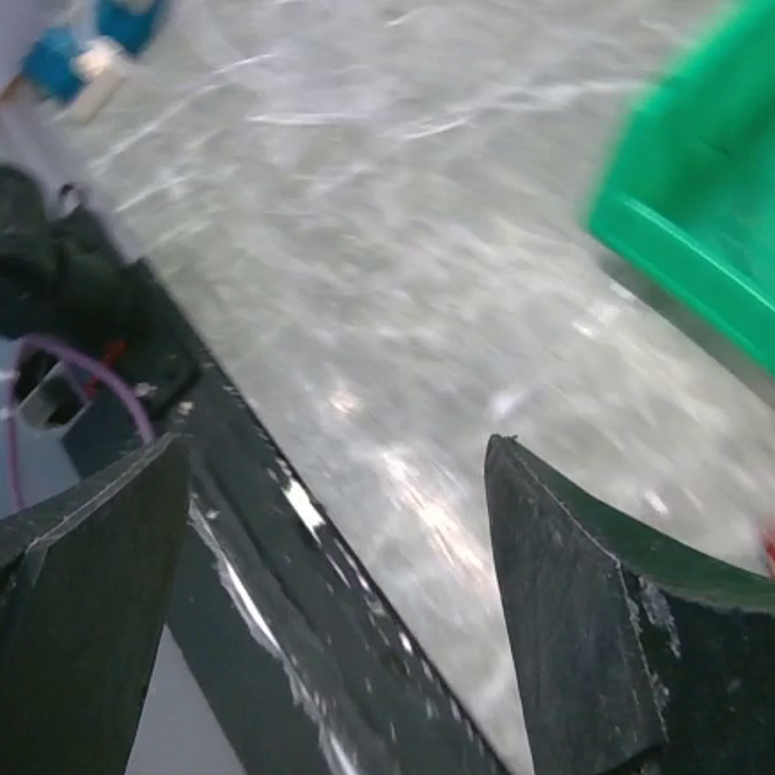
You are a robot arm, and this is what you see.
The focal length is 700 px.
the adjoining green tray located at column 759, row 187 forward separation from the jaw tips along the tool axis = 203mm
L/R offset from the fingertips to the adjoining green tray = 198mm to the right
